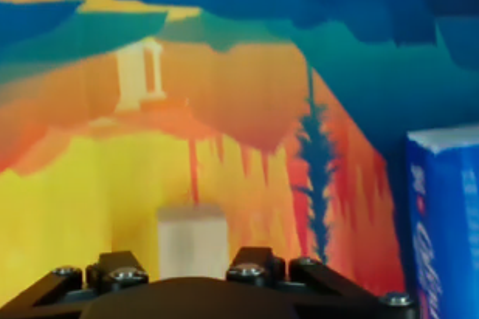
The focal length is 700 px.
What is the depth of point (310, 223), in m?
0.329
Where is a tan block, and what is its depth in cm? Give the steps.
Pixel: (194, 251)
Edge pixels: (159, 242), (227, 241)
Apparent span = √((227 − 159)² + (242 − 241)²) = 68 px
True span ≈ 2.9 cm
Depth = focal length × true span ÷ apparent span = 700 × 2.9 ÷ 68 = 29.9 cm
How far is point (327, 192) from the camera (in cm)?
32.9
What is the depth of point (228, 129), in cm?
32.3
